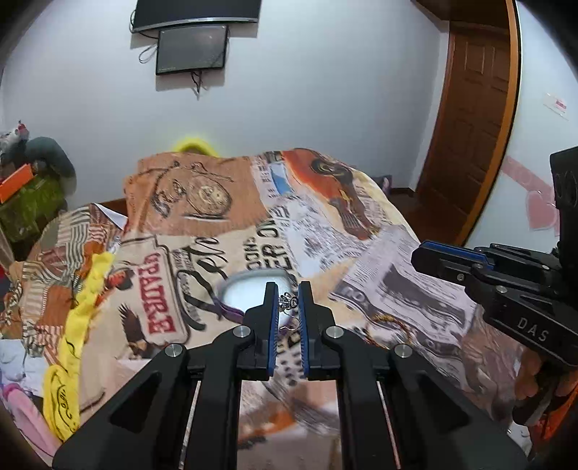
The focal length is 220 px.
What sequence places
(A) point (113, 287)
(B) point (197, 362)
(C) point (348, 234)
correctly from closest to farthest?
1. (B) point (197, 362)
2. (A) point (113, 287)
3. (C) point (348, 234)

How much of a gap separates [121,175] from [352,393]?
160.8 cm

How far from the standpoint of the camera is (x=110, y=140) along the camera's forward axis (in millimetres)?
951

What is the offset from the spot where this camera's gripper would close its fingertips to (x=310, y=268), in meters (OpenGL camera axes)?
(0.032, -0.022, -0.220)

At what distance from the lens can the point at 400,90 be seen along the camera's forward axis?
1.409 m

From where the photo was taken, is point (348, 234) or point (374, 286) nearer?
point (374, 286)

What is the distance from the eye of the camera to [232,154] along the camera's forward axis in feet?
4.443

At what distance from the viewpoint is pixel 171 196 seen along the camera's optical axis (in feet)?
1.597

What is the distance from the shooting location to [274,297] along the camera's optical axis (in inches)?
4.19

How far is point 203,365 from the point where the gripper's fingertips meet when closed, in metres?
0.074

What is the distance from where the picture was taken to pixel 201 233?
48.2cm

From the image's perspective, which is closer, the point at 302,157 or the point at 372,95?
the point at 302,157

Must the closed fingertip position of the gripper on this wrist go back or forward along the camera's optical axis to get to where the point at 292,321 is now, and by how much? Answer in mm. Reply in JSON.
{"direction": "forward", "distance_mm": 147}

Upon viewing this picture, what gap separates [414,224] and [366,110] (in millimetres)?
1030

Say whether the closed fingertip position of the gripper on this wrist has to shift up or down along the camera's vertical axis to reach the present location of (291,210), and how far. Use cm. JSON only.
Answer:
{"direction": "up", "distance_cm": 8.4}

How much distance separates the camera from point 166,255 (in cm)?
33.6

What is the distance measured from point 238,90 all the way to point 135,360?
1372mm

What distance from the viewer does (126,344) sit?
0.200 metres

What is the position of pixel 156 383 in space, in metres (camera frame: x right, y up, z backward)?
(-0.044, -0.049, -0.051)

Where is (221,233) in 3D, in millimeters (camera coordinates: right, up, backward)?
(-161, -1, -506)

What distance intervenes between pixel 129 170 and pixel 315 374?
5.114ft

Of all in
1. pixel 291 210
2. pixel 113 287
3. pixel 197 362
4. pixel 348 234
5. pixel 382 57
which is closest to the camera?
pixel 197 362

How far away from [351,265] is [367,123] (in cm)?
159.8

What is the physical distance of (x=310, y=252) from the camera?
1.245ft

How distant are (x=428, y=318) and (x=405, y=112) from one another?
193.8cm

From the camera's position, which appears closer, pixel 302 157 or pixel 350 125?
pixel 302 157

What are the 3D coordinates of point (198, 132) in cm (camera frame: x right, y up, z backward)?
(-56.0, 62.0, -118.6)
